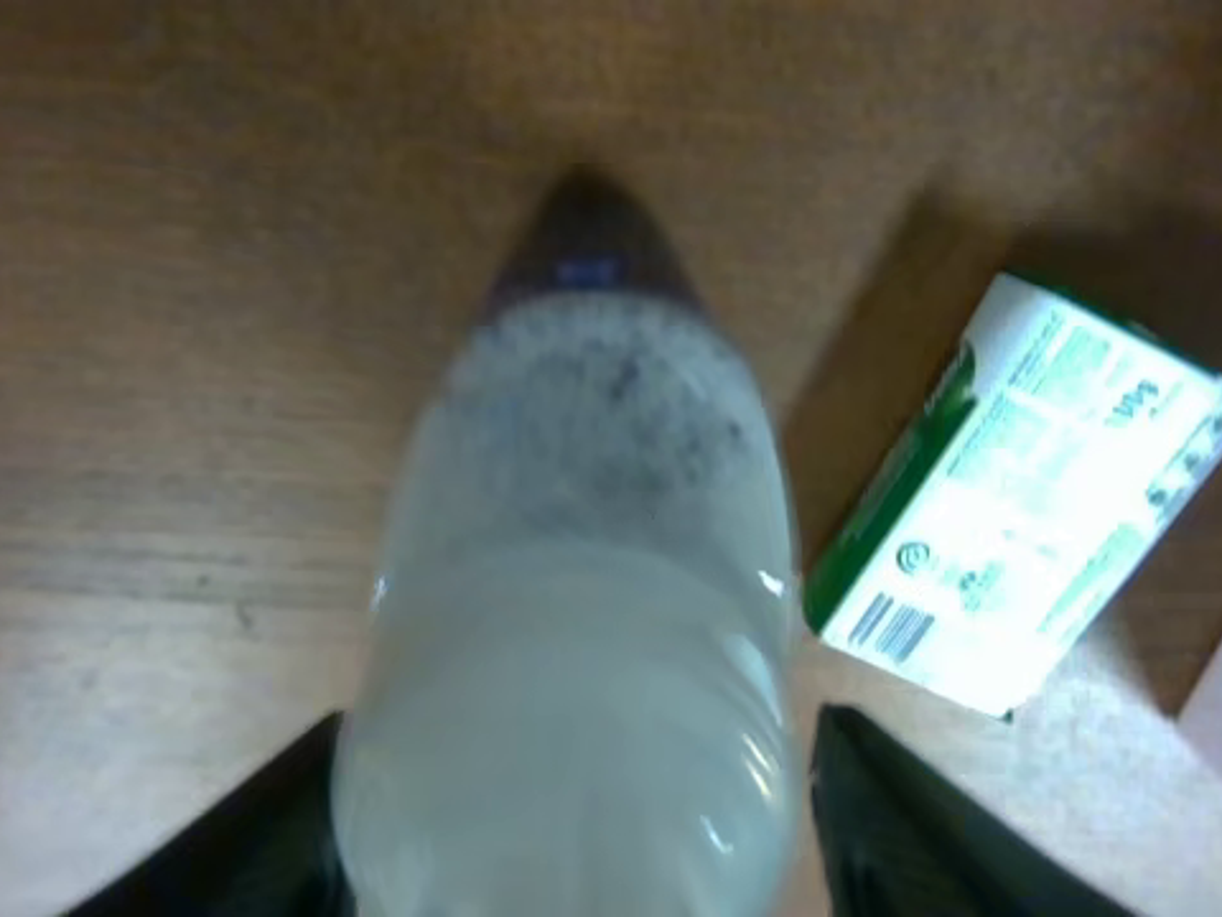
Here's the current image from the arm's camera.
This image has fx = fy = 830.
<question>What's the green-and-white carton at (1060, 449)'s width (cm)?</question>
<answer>Approximately 5.6 centimetres.</answer>
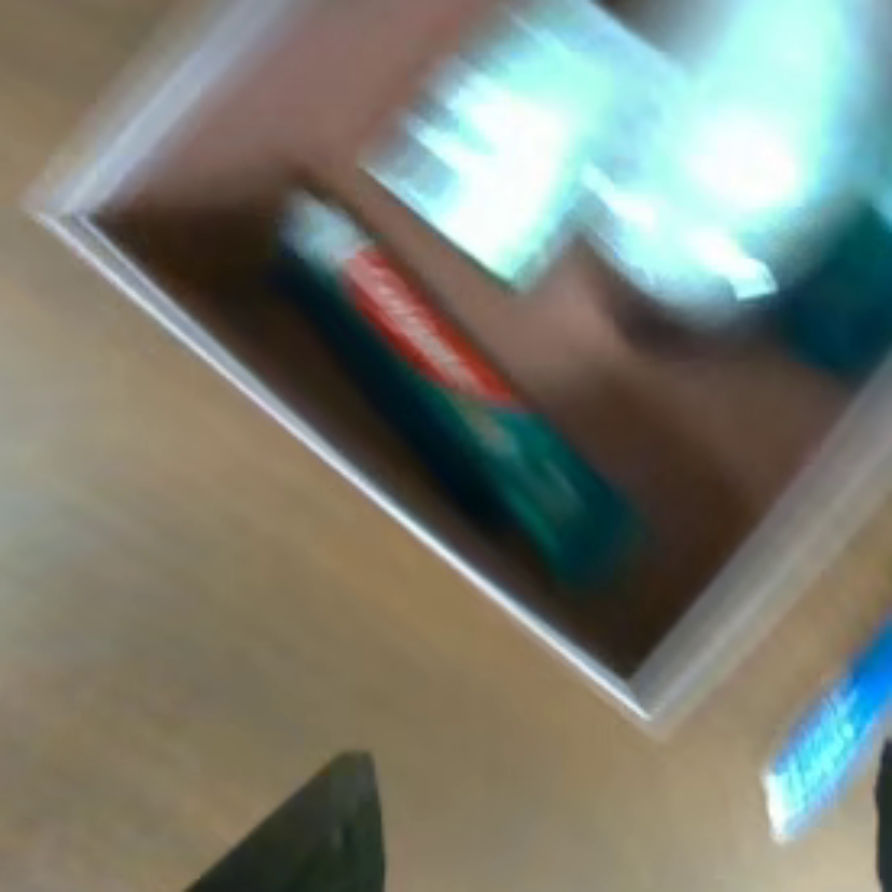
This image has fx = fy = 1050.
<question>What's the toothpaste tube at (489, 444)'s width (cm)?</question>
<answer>Approximately 3.6 centimetres.</answer>
